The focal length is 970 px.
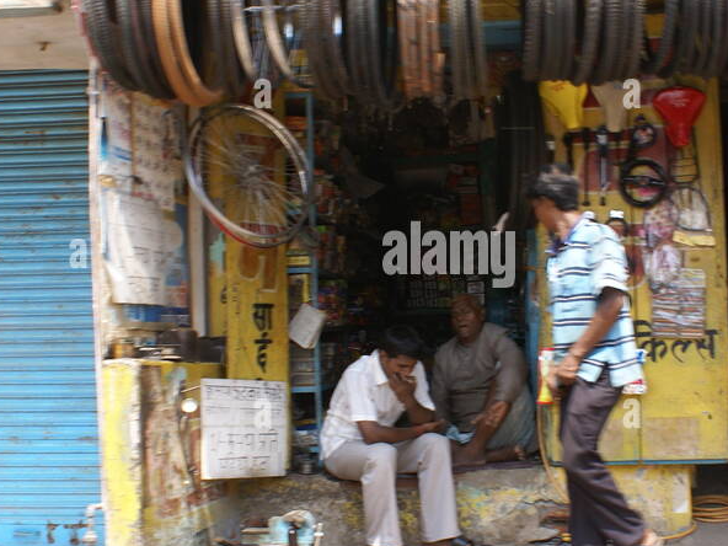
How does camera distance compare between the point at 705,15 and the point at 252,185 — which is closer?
the point at 705,15

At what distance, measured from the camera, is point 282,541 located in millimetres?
4965

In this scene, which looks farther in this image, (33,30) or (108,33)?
(33,30)

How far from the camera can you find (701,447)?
4.95 metres

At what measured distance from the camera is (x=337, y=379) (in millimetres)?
6016

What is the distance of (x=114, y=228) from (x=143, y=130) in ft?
1.86

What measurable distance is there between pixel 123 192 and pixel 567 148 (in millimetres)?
2332

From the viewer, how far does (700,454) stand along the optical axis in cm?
495

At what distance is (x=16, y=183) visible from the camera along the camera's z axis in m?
6.19

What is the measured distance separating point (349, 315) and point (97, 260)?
2213 mm

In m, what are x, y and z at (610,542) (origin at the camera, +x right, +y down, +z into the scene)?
(1.08, 1.18, 4.10)

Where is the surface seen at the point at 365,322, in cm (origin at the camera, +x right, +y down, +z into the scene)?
(2, 35, 674)

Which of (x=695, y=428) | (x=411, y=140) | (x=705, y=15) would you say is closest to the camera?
(x=705, y=15)

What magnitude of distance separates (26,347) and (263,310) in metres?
1.62

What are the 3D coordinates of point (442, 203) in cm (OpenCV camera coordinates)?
(59, -52, 723)

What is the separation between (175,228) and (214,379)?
0.83m

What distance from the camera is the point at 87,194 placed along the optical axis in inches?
239

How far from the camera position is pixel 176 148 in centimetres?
523

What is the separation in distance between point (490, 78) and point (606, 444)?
2096 mm

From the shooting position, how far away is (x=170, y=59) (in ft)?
14.7

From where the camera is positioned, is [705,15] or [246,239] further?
[246,239]

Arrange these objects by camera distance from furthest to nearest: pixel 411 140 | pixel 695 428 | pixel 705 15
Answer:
pixel 411 140, pixel 695 428, pixel 705 15

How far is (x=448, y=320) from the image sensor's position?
23.3 ft
